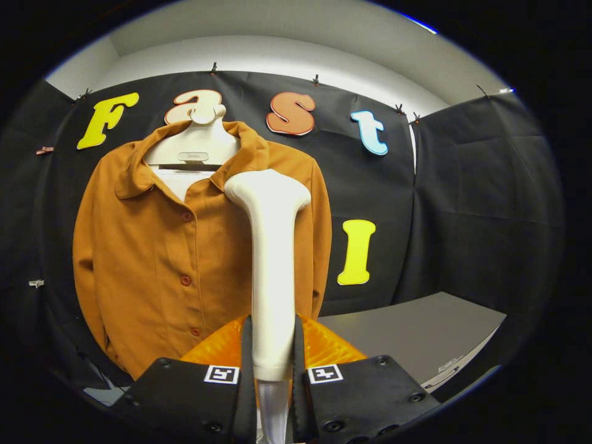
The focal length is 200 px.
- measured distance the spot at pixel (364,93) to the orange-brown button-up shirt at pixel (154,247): 123.8 centimetres
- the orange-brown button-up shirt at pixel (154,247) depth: 22.7 centimetres
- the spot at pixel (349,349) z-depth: 8.4 centimetres
